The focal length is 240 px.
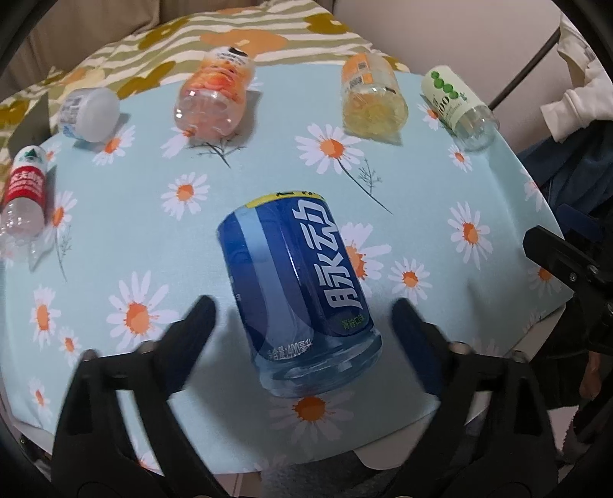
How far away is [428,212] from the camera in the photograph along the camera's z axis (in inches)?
7.48

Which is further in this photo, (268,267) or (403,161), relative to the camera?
(403,161)

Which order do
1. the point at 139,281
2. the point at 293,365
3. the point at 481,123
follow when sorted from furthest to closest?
the point at 481,123
the point at 139,281
the point at 293,365

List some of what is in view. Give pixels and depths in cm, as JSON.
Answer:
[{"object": "glossy blue cylindrical cup", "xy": [299, 291], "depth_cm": 8.9}]

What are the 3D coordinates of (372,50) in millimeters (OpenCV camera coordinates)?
(226, -610, 581)

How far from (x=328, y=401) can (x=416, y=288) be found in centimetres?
10.4

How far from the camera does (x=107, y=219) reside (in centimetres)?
14.9

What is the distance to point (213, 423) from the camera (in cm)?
10.9

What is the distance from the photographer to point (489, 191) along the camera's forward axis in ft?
0.713

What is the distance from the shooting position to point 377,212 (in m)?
0.182

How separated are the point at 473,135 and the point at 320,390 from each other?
0.307 meters

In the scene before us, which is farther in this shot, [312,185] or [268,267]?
[312,185]

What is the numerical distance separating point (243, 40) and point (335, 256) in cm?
85.8

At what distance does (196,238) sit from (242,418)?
12.8 cm

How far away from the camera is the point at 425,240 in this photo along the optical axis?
0.586 ft

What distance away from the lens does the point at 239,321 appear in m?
0.140

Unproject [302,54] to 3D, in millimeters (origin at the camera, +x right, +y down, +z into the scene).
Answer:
(-7, -545, 562)

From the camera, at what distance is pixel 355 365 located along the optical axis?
0.279ft
